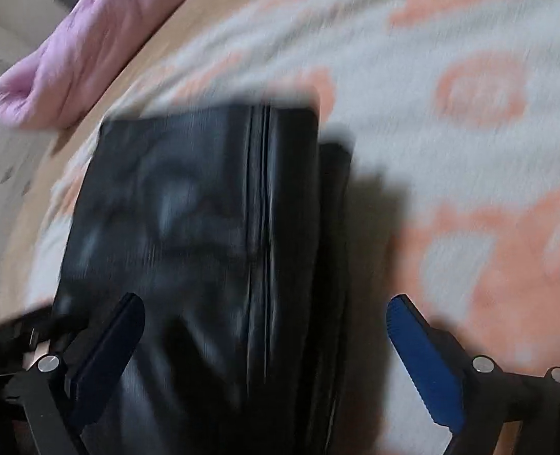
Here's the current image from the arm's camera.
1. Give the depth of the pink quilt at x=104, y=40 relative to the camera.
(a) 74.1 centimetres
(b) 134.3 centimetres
a
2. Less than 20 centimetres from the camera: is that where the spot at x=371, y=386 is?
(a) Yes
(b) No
a
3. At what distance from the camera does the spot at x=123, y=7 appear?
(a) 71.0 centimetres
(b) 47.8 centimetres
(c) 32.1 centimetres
a
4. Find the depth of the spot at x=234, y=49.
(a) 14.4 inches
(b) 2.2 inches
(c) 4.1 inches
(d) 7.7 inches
a
